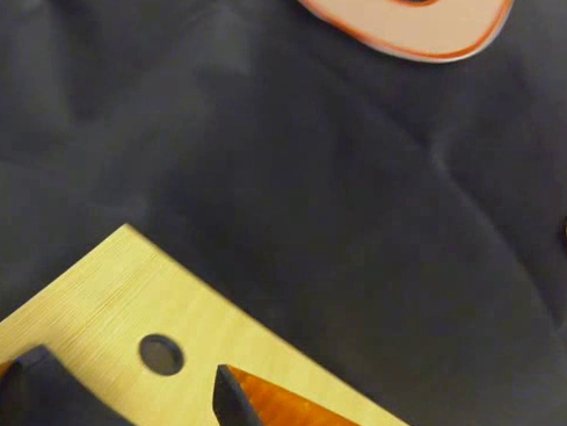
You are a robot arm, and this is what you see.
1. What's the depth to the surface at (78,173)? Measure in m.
approximately 0.443m
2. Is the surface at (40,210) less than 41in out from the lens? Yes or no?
yes
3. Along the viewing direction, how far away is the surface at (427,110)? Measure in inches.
approximately 15.5in
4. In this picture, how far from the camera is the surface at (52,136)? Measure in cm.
approximately 41.6cm
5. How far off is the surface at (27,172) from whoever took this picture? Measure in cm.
approximately 41.1cm
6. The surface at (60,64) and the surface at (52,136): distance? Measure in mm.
approximately 116mm
